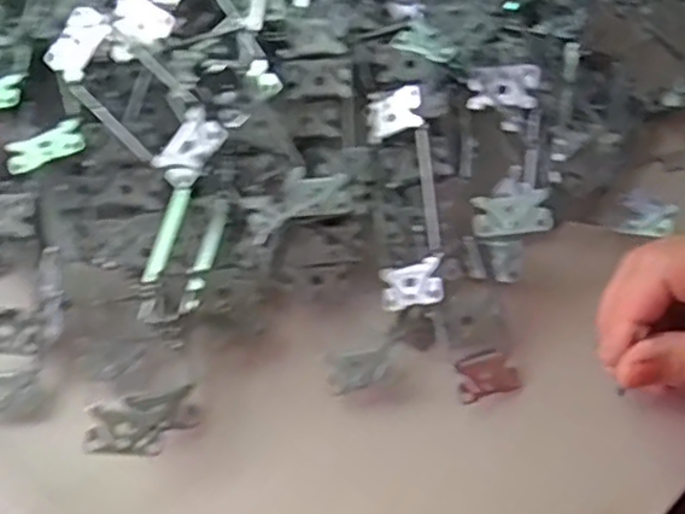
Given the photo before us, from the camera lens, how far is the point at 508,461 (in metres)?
0.348

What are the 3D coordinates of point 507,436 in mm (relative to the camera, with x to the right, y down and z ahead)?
(79, 86, 352)

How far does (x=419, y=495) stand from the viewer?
13.54 inches

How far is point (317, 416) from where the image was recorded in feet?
1.160

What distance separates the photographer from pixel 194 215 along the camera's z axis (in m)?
0.375

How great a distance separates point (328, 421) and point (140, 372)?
94 millimetres

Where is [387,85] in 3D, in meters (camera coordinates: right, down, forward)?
(0.024, -0.090, 0.383)

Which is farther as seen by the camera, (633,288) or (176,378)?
(176,378)

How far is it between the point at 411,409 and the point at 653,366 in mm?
112

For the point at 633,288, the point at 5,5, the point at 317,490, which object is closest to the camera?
the point at 633,288

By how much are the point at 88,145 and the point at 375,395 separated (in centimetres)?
18.5

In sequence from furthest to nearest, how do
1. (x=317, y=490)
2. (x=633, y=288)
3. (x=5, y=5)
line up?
(x=5, y=5), (x=317, y=490), (x=633, y=288)

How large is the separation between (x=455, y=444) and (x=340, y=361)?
6.8 centimetres

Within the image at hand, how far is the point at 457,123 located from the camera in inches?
14.90

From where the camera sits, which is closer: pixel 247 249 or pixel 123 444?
pixel 123 444

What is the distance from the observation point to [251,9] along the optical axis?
37.4 centimetres

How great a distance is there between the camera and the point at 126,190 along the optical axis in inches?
14.26

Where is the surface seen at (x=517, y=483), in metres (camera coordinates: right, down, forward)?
(0.083, 0.107, 0.344)

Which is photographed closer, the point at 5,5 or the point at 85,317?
the point at 85,317

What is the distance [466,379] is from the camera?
0.349 meters

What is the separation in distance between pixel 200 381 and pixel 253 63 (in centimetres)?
16.3

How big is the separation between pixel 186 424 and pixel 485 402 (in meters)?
0.145

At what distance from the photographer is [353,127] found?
0.376 meters
